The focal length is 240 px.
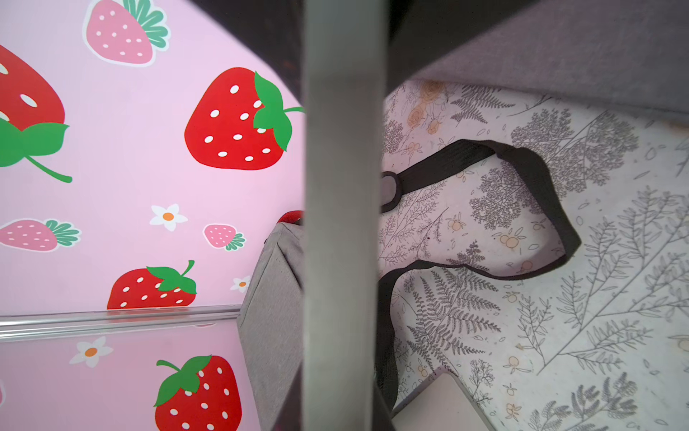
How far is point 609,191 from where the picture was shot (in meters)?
0.181

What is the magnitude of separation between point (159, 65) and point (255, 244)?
33.7 centimetres

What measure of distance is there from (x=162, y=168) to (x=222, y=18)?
47.4 centimetres

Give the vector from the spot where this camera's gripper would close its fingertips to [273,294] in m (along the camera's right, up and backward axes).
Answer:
(-0.116, -0.072, -0.351)

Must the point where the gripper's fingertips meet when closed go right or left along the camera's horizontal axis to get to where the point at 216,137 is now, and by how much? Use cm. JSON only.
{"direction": "left", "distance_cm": 21.1}

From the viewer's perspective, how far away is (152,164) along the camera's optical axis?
40.5 cm

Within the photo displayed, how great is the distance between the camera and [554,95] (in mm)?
192

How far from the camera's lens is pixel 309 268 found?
45mm

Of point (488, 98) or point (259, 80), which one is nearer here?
point (488, 98)

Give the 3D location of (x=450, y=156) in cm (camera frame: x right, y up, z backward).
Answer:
(13.6, 7.5, -28.5)

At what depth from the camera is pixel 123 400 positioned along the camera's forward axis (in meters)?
0.482

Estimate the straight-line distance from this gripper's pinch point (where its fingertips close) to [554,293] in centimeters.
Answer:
20.6

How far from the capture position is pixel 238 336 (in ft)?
1.910

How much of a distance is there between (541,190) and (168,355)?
717 mm

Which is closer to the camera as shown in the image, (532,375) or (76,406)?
(532,375)

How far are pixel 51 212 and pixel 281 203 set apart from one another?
0.364 m

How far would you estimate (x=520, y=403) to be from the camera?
0.206 metres

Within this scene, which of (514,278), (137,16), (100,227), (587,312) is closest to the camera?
(587,312)

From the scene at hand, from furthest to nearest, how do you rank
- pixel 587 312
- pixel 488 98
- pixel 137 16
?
pixel 137 16, pixel 488 98, pixel 587 312

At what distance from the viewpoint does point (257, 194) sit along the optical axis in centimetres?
50.1

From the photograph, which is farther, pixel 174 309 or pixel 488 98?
pixel 174 309

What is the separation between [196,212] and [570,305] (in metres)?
0.545

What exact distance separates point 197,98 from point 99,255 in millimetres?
321

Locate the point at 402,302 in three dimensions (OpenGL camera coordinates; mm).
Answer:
(87, -96, -315)

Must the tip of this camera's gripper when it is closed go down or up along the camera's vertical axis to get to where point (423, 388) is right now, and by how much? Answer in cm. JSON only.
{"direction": "down", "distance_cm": 12.9}

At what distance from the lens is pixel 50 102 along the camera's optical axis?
0.326 m

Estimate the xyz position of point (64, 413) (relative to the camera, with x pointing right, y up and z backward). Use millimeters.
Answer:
(-498, -324, -438)
